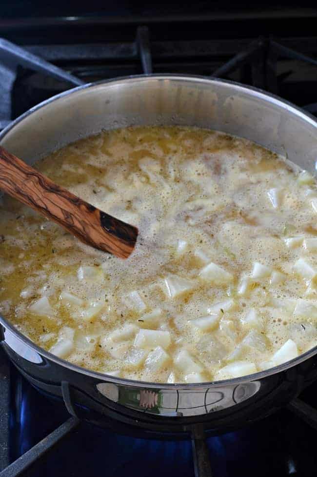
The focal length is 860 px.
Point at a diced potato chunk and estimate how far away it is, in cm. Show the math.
Position in the image: (236, 370)
Edge pixels: (214, 376), (255, 366)
Apparent size = √((255 − 214)² + (376 − 366)²) = 42 px
True size ≈ 2.8 cm
Depth = focal length × true size / apparent size = 860 × 2.8 / 42 = 57.3 cm
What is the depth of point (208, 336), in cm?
59.8
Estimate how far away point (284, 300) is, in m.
0.623
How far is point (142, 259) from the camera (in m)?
0.652
